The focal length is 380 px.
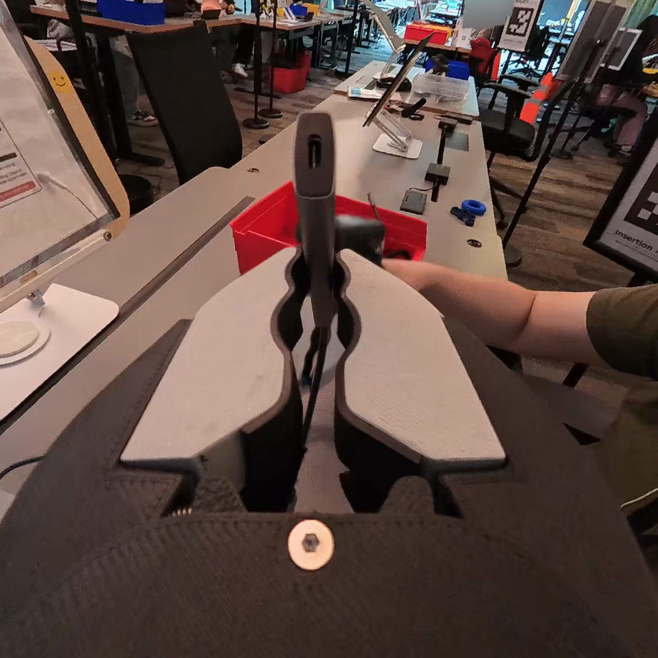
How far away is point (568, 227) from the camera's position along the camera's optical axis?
2.561m

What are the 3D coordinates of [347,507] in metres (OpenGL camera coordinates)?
(0.018, -0.176, -0.421)

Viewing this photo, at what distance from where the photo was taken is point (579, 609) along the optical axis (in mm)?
50

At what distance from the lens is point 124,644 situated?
0.047 m

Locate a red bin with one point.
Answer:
(261, 233)

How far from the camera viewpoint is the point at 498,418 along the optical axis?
7.4 centimetres

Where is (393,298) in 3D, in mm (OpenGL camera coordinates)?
(17, 9, -101)

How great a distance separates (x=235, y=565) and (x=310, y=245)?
7.7 centimetres

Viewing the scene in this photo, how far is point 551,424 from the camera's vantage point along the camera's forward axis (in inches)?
2.87

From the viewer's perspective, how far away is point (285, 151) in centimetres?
118.4

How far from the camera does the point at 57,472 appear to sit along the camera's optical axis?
0.065m

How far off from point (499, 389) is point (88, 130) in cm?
55.5

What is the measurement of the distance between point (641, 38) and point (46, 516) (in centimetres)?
488.7

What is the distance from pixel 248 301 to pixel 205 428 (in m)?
0.038

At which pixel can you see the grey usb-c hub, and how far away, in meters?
(313, 178), 0.085 meters

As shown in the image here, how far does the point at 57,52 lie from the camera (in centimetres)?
175.5
